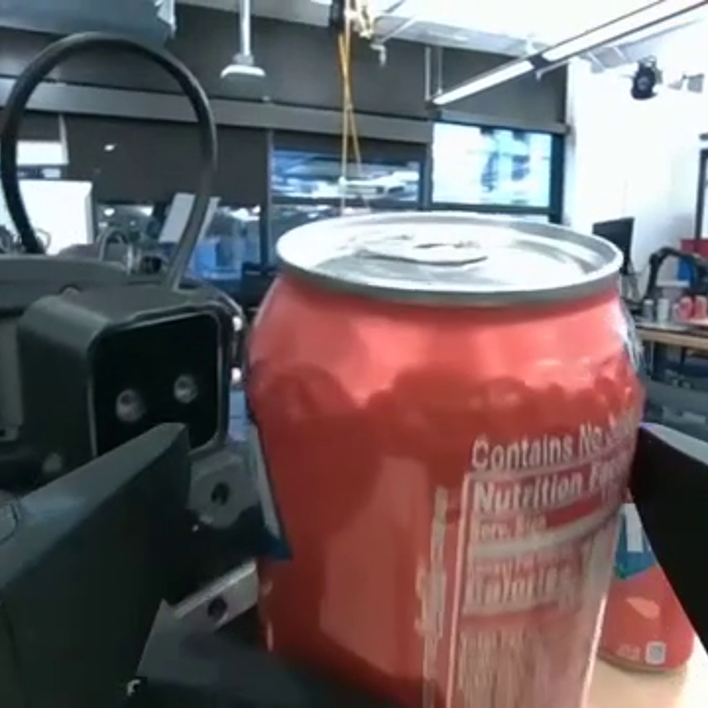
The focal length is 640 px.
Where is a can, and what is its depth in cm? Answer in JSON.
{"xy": [439, 463], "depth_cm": 8.4}
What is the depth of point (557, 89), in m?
5.449
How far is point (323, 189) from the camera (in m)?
5.100
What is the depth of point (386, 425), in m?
0.084
